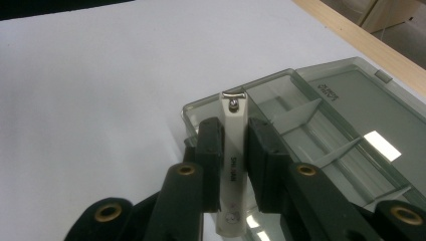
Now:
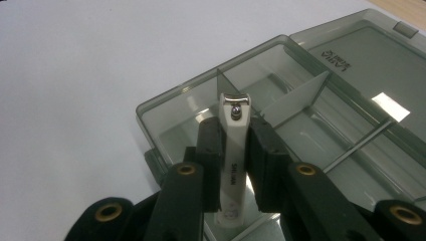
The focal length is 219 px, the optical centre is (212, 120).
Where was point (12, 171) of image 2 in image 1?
[77, 143]
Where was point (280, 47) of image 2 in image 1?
[288, 77]
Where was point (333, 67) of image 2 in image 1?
[325, 97]
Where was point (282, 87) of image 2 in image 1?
[286, 107]
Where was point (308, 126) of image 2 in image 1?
[303, 138]
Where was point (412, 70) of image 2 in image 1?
[385, 107]
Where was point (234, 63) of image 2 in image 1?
[254, 85]
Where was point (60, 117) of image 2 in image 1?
[114, 108]
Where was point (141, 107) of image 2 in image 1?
[186, 107]
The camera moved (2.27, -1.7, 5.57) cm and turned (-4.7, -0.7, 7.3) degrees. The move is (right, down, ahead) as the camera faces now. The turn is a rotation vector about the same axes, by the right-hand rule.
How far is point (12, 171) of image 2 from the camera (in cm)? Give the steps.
In image 1: (77, 143)
Lens distortion: small
Without the rotation = (77, 143) rotated by (4.7, 0.7, -7.3) degrees = (85, 141)
Shift in x = 85 - 12 = 73 px
Pixels from centre = 85 - 212 = -127 px
Depth = (focal length * move right - pixels from centre * move ahead) / shift = (219 * 2.27 - (-127) * 5.57) / 73 = (497.13 - (-707.39)) / 73 = 1204.52 / 73 = 16.5 cm
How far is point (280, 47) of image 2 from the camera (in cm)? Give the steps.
In image 1: (288, 77)
Lens distortion: small
Without the rotation = (288, 77) rotated by (4.7, 0.7, -7.3) degrees = (285, 48)
Shift in x = 285 - 280 = 5 px, too small to triangulate
Depth: about 17.7 cm
